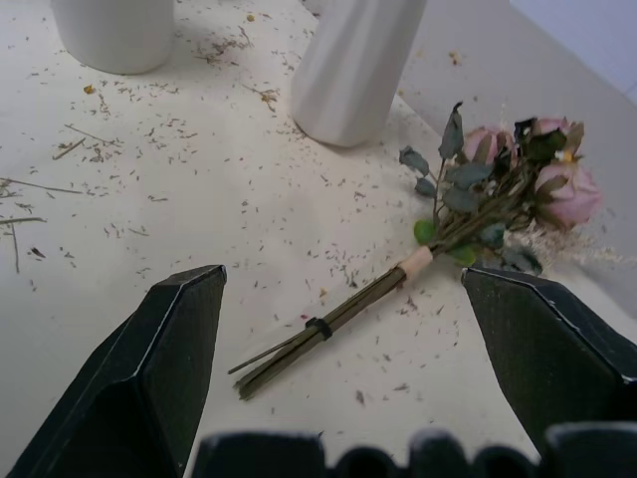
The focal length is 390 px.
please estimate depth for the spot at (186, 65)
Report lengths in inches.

About 12.7 in from the camera.

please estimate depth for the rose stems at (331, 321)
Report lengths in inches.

About 9.2 in from the camera.

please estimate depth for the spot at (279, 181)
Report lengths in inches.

About 11.4 in from the camera.

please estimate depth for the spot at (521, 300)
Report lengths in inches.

About 3.2 in from the camera.

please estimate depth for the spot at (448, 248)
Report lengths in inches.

About 11.3 in from the camera.

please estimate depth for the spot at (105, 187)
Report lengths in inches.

About 9.4 in from the camera.

